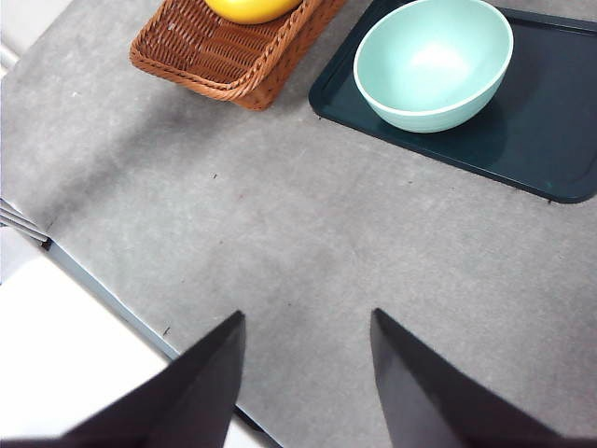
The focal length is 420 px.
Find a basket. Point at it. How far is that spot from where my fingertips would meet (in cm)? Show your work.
Where the fingertips would meet: at (309, 323), depth: about 12.3 cm
Basket: at (232, 57), depth: about 48.9 cm
Ahead = object depth - fingertip depth = 48.9 - 12.3 = 36.6 cm
Right of the fingertips: about -8.6 cm
Down from the fingertips: about -22.1 cm
Straight-line distance = sqrt(ahead^2 + right^2 + down^2) = sqrt(36.6^2 + (-8.6)^2 + (-22.1)^2) = 43.6 cm
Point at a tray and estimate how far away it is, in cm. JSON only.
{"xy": [540, 141], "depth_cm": 32.8}
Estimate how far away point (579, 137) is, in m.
0.32
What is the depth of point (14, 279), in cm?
46.5
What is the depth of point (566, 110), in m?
0.33
